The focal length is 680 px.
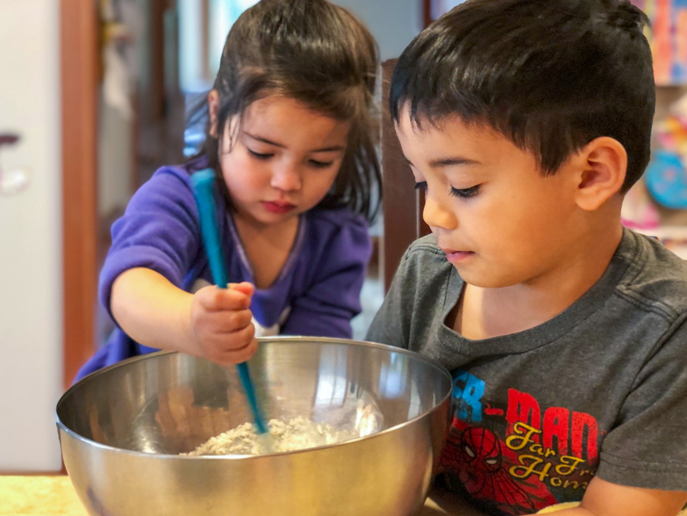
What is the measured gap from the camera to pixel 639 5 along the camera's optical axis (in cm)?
173

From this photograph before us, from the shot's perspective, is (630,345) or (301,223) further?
(301,223)

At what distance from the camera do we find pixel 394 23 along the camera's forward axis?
2301mm

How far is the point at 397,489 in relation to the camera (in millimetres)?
480

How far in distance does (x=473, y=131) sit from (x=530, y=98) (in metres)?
0.05

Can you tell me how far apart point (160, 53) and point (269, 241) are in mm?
877

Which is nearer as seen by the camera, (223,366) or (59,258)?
(223,366)

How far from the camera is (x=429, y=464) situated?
51 centimetres

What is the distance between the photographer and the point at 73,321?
1650 millimetres

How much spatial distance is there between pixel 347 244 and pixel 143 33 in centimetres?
95

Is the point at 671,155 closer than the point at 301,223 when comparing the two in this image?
No

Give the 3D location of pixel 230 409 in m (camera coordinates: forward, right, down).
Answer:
(0.70, -0.12, 0.16)

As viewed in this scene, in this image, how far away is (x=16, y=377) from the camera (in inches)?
66.1

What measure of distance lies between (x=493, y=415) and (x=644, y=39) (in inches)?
13.8

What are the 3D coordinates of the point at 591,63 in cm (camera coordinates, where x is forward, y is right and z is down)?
(52, 19, -15)

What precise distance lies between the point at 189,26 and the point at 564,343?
4.39ft

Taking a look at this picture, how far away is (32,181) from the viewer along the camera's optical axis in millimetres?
1646

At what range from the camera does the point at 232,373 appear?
0.70 metres

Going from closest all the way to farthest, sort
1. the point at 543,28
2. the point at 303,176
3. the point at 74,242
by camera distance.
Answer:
the point at 543,28, the point at 303,176, the point at 74,242

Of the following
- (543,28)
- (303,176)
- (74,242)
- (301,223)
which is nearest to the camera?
(543,28)

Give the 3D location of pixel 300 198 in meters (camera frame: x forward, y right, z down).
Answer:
(0.92, -0.06, -0.08)

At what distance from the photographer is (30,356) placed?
1.68 m

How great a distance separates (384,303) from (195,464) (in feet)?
1.26
